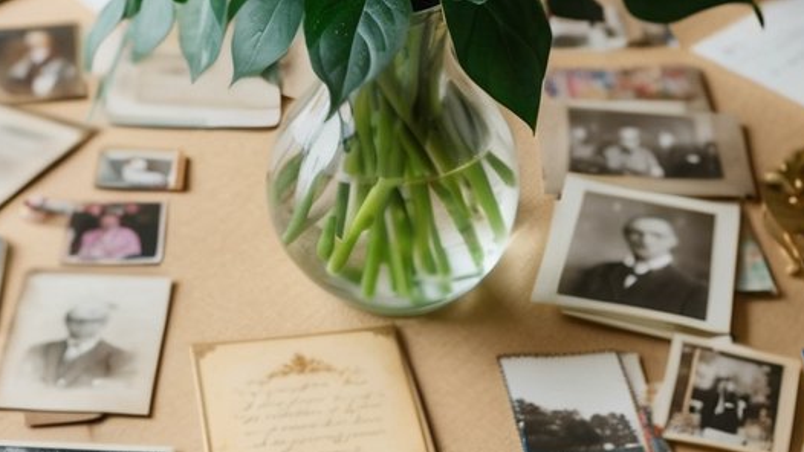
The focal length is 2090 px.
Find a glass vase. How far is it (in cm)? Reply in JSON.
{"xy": [399, 182], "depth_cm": 86.3}
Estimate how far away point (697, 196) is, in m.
0.987
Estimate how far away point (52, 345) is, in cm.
91.0
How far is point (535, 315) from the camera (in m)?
0.923
